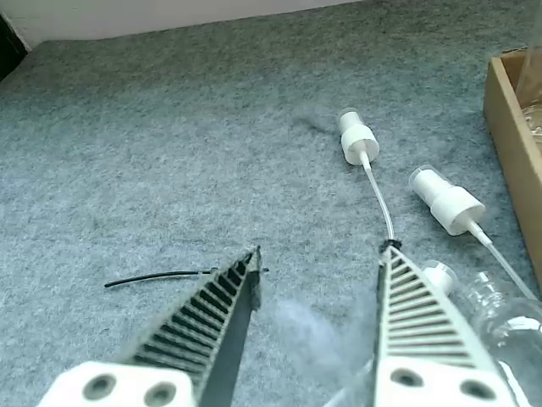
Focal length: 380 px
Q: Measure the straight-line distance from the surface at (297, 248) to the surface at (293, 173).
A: The distance is about 6.2 centimetres.
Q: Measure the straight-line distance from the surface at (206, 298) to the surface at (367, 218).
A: The distance is about 15.0 centimetres.
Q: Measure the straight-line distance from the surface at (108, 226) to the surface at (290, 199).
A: The distance is about 13.7 centimetres.
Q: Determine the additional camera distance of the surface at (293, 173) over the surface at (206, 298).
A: The surface at (293, 173) sits 16.5 centimetres further back.
